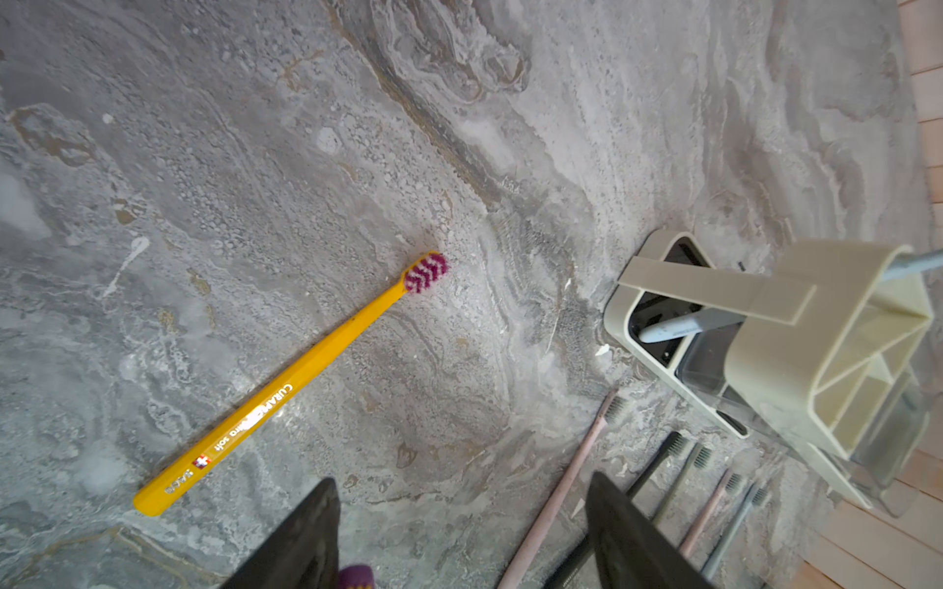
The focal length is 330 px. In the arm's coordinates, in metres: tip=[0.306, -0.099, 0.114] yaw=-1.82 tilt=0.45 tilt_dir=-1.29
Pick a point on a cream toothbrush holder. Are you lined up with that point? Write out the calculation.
Cream toothbrush holder: pixel (765, 357)
Where the gripper would land: (394, 355)
Gap right in the picture: about 0.147 m
Gap up in the picture: about 0.013 m
Picture right, in the arm's axes = (cos(yaw), sin(yaw)) = (cos(-1.82), sin(-1.82)) = (-0.247, -0.969)
Picture up, in the arm's axes = (-sin(yaw), cos(yaw)) = (0.969, -0.247)
Move = gap right * picture right + gap up * picture up = 0.147 * (-0.247, -0.969) + 0.013 * (0.969, -0.247) = (-0.024, -0.146) m
New position = tip + move = (0.306, -0.099) + (-0.024, -0.146) = (0.282, -0.245) m
Distance to move = sqrt((-0.024)^2 + (-0.146)^2) = 0.148 m
Lined up (within 0.02 m)? 0.148 >= 0.02, so no
